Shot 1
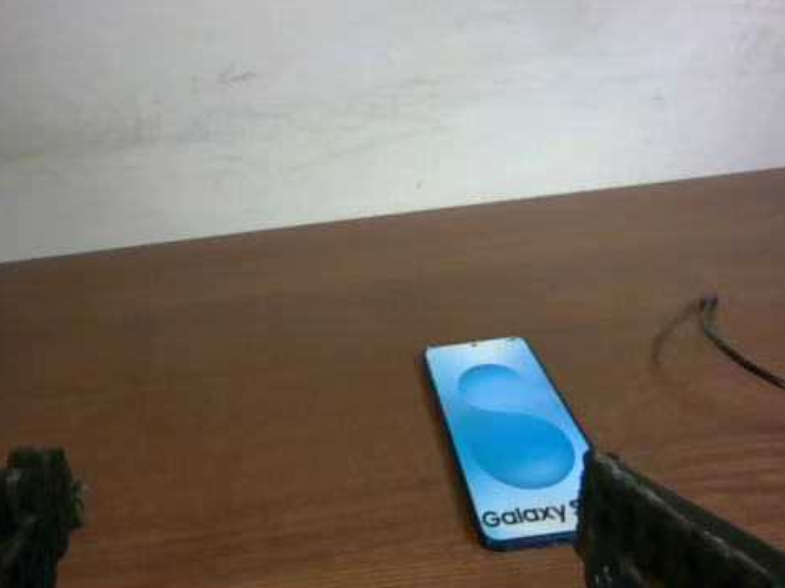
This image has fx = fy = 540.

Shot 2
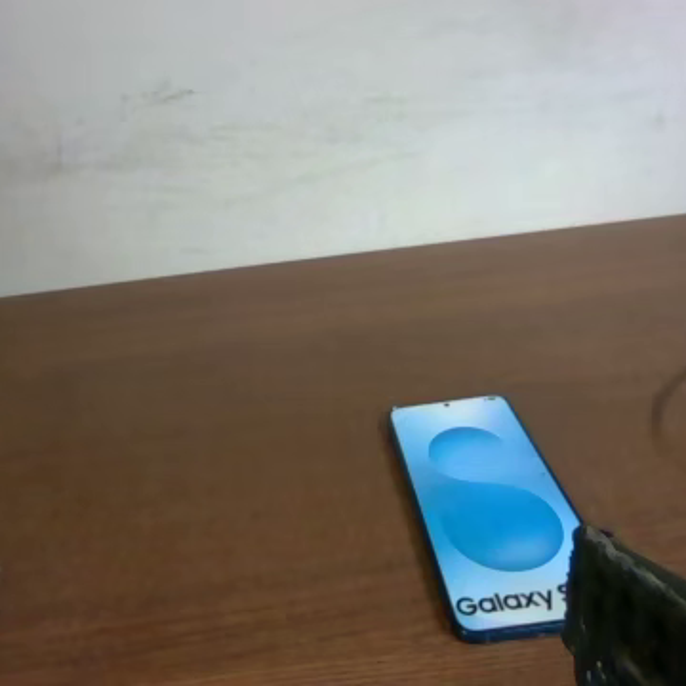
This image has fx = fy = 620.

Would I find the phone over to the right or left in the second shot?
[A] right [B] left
A
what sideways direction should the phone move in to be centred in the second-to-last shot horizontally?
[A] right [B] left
B
